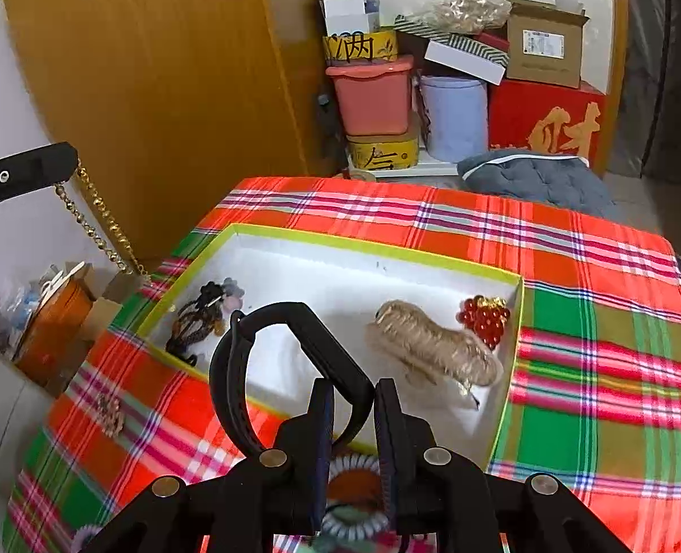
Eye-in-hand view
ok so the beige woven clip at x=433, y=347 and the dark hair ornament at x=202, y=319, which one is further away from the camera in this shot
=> dark hair ornament
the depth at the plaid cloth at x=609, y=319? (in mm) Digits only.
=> 228
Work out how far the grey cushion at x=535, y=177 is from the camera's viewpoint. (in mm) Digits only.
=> 740
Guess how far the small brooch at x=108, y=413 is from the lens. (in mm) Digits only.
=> 244
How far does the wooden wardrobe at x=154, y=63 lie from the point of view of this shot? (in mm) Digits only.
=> 596
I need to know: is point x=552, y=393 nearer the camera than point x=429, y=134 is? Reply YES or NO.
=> YES
